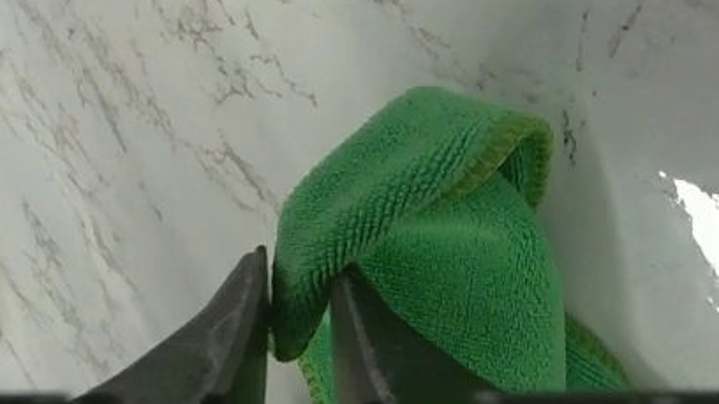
L/R of the green towel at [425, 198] w.r.t. gripper: Right.
